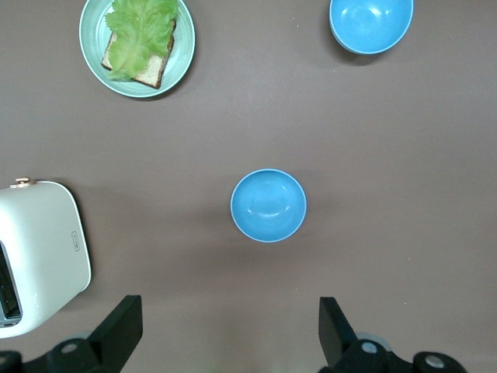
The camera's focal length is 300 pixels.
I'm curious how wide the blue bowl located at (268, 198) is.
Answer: From the image, the width of the blue bowl located at (268, 198) is estimated at 0.136 meters.
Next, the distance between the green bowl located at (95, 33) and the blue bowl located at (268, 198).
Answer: The real-world distance between the green bowl located at (95, 33) and the blue bowl located at (268, 198) is approximately 0.425 meters.
